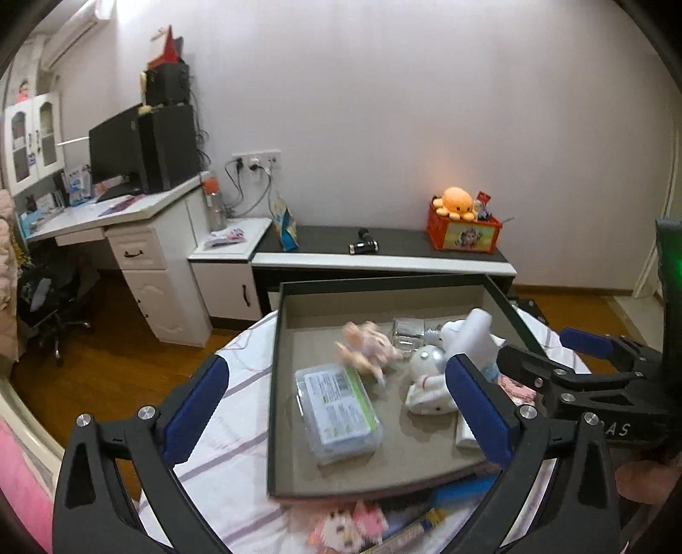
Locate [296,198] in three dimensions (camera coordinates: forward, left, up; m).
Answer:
(1.239, 0.188, 0.403)

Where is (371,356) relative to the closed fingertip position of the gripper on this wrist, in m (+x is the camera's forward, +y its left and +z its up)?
(0.102, -0.033, -0.035)

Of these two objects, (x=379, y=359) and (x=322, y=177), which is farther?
(x=322, y=177)

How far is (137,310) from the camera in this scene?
1.340 metres

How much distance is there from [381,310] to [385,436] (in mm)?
164

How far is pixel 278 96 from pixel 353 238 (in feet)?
2.488

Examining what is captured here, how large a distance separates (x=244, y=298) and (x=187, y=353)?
16.85 inches

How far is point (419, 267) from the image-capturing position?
1002 millimetres

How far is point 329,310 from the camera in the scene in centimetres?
32.6

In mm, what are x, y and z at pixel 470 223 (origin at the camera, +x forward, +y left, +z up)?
(1034, -601, 254)

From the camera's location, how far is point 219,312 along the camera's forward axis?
1202 mm

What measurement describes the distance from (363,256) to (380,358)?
33.17 inches

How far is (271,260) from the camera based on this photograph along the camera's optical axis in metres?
1.036

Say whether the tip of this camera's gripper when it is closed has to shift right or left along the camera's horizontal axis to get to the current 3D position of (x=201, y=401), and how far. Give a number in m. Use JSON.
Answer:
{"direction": "left", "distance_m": 0.049}

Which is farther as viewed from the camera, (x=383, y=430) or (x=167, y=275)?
(x=167, y=275)

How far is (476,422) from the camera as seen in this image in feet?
0.248

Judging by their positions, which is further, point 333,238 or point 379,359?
point 333,238

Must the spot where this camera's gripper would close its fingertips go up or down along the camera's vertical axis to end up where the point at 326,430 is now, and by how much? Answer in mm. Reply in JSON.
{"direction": "down", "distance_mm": 84}

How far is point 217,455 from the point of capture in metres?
0.184

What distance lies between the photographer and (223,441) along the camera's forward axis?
0.197 m

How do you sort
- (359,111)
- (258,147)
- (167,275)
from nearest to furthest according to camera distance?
(167,275) → (359,111) → (258,147)

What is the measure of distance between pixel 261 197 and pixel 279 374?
1.171 m

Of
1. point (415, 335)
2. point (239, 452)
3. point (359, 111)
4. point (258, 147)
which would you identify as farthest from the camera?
point (258, 147)

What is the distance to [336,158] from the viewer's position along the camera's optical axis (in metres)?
1.123

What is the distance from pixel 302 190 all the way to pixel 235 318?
2.299 ft

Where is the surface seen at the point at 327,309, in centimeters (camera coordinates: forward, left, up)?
(32.6, 1.0, -3.5)

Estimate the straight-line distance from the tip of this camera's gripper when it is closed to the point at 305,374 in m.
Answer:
0.115
